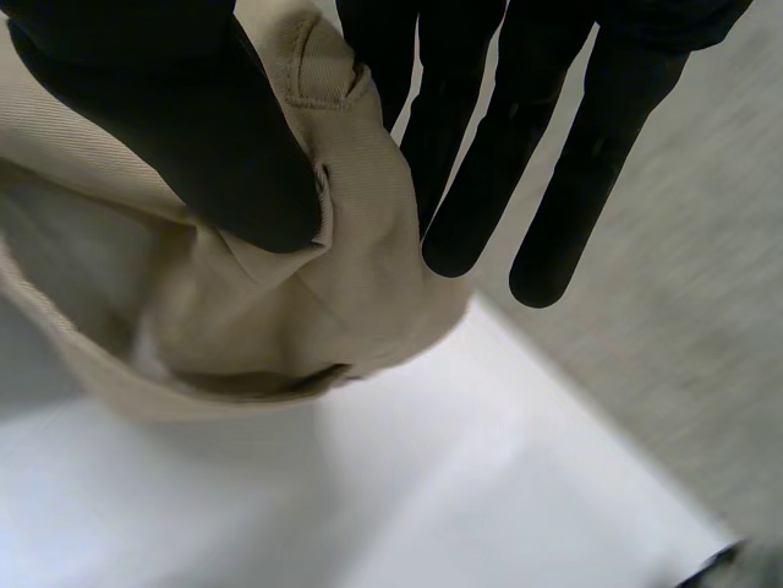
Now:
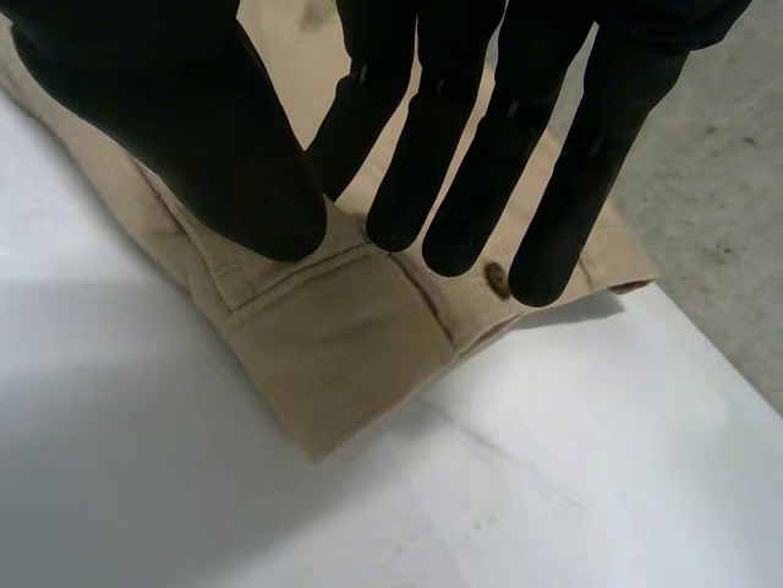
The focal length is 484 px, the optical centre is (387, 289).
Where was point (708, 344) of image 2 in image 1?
[537, 367]
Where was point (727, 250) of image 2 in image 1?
hidden
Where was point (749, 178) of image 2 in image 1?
hidden
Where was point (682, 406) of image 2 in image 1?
[462, 464]
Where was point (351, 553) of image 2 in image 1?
out of view
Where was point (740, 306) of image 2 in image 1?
[560, 329]
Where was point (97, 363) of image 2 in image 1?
out of view
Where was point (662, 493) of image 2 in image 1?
[396, 571]
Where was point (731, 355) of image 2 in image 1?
[560, 370]
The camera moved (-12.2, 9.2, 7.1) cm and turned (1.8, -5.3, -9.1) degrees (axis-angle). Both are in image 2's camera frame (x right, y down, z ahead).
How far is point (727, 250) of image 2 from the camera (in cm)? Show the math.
In image 1: hidden, so can't triangulate
Estimated depth ≈ 53.2 cm
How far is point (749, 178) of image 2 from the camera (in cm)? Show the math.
In image 1: hidden, so can't triangulate
Estimated depth ≈ 51.5 cm
